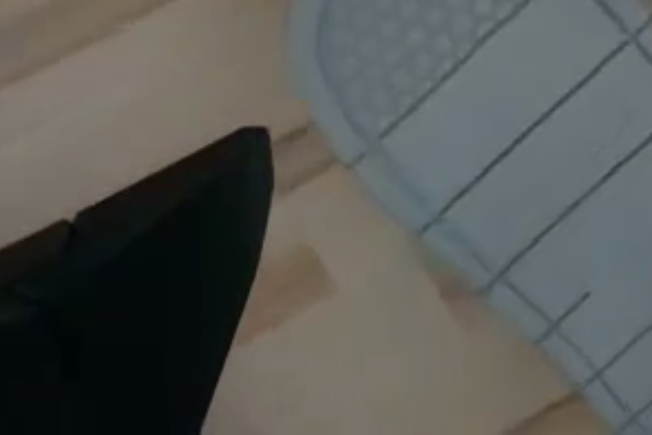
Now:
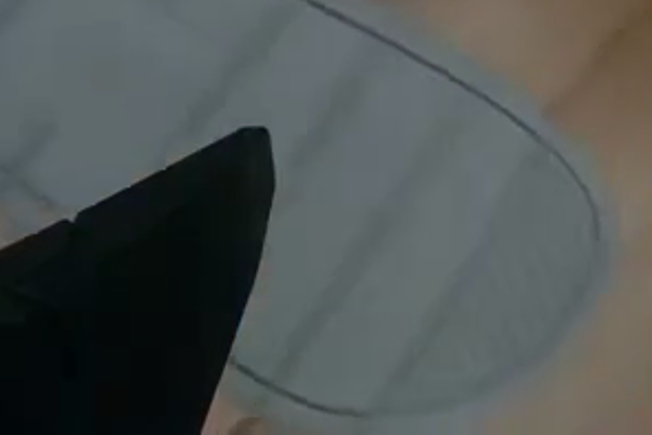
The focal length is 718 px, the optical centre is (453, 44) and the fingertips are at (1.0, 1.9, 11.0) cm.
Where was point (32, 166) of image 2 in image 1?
[569, 319]
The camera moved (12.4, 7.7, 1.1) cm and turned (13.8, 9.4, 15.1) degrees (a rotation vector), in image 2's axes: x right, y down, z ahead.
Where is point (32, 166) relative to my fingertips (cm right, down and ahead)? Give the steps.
Match in image 1: (569, 319)
Lens distortion: small
Corrected for the turn = (569, 319) rotated by (-13.8, -9.4, -15.1) degrees = (557, 500)
Disparity in x = 557 - 32 = 525 px
Pixels from centre = 557 - 453 = 104 px
Depth = (focal length * move right - pixels from centre * move ahead) / disparity = (718 * 12.4 - 104 * 1.1) / 525 = (8903.2 - 114.4) / 525 = 8788.8 / 525 = 16.7 cm
Right of the camera = (x - centre x) * depth / focal length = (32 - 453) * 16.7 / 718 = -9.8 cm
Down from the camera = (y - centre y) * depth / focal length = (166 - 44) * 16.7 / 718 = 2.8 cm
From the fingertips = (right, down, depth) - fingertips = (-9.8, 2.8, 16.7) - (1.0, 1.9, 11.0) = (-10.8, 0.9, 5.7) cm
Is that point where the fingertips would close? no
